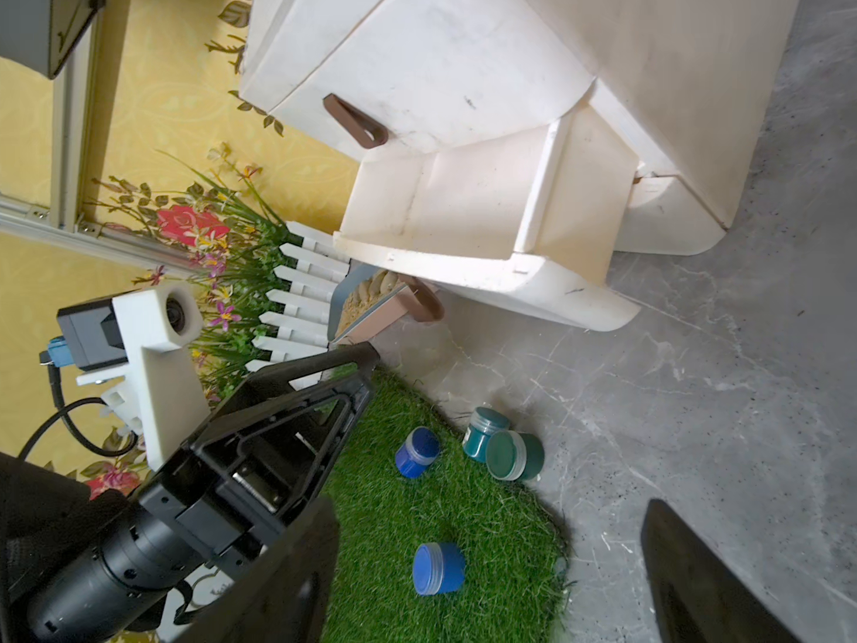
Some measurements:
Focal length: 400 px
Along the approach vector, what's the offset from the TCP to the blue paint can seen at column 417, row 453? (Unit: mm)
205 mm
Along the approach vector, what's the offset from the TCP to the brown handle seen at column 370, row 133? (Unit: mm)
193 mm
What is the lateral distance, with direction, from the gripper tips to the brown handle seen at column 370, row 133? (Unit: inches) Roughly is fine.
3 in left
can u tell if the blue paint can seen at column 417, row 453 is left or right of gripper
Left
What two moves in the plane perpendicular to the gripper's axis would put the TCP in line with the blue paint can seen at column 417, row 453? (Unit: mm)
62 mm left, then 203 mm down
